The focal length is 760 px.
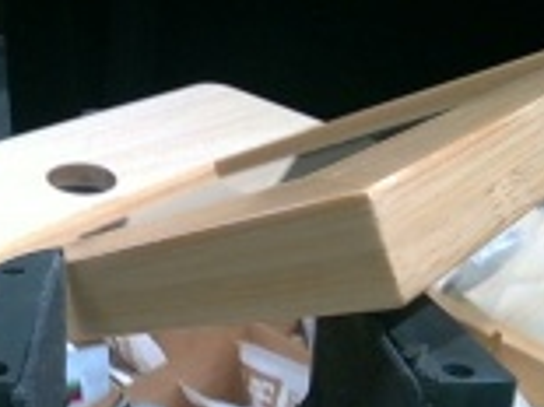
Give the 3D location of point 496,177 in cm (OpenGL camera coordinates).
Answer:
(2.6, 0.3, -9.9)

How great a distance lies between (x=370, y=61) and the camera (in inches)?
51.00

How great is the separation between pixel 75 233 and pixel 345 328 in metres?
0.236

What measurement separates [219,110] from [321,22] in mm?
704

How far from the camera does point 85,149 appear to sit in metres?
0.580

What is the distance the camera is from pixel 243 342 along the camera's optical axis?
283 mm

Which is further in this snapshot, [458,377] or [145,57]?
[145,57]

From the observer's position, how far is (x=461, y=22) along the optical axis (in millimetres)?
1177

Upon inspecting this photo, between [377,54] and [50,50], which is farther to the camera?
[50,50]

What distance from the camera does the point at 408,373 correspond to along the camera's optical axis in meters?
0.079

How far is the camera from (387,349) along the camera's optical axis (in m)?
0.084

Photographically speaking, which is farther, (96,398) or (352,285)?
(96,398)

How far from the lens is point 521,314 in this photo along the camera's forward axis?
47.4 centimetres

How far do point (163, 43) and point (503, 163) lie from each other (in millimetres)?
1627

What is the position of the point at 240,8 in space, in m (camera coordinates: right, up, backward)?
(-0.066, 0.362, -1.479)

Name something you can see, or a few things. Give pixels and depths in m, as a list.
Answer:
- lid (264,254): 0.088 m

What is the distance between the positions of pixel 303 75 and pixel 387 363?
133.4 cm

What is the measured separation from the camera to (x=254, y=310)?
9.1cm
